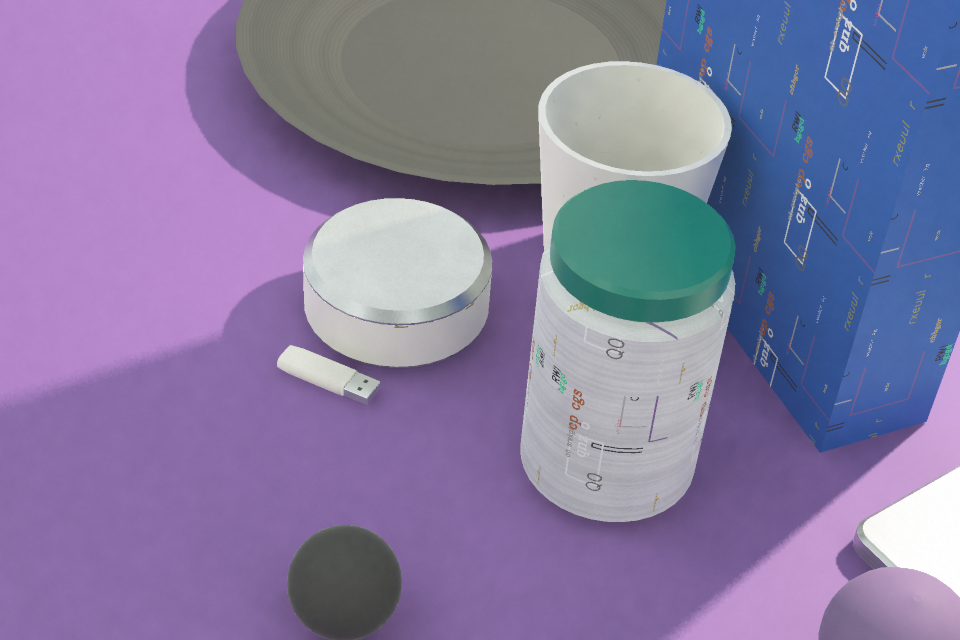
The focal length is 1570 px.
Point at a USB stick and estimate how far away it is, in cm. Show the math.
Pixel: (328, 374)
Endpoints: (281, 355), (375, 394)
Size in the image = sqrt((375 - 281)^2 + (394 - 355)^2) = 102 px
Physical size ≈ 4.6 cm
Distance from the camera = focal length * physical size / size in the image = 1570 * 4.6 / 102 = 70.8 cm
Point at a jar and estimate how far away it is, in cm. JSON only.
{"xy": [625, 348], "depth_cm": 56.9}
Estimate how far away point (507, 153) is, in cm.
80.8
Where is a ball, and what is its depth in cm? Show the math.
Pixel: (344, 582)
Endpoints: (287, 582), (401, 582)
Size in the image = 401 - 287 = 114 px
Physical size ≈ 4.2 cm
Distance from the camera = focal length * physical size / size in the image = 1570 * 4.2 / 114 = 57.8 cm
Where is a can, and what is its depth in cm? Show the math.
Pixel: (397, 283)
Endpoints: (304, 283), (490, 283)
Size in the image = 490 - 304 = 186 px
Physical size ≈ 8.2 cm
Distance from the camera = focal length * physical size / size in the image = 1570 * 8.2 / 186 = 69.2 cm
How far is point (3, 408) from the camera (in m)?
0.670
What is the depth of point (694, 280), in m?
0.562
